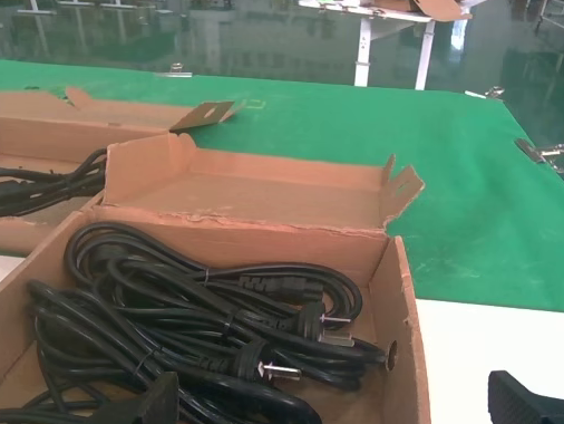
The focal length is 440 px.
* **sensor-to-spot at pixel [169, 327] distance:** 0.280 metres
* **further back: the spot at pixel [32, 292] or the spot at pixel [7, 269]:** The spot at pixel [7, 269]
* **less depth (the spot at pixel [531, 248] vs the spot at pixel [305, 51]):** The spot at pixel [531, 248]
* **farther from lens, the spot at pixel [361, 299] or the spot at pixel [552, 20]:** The spot at pixel [552, 20]
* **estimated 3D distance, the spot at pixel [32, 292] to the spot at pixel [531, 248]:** 0.396 metres
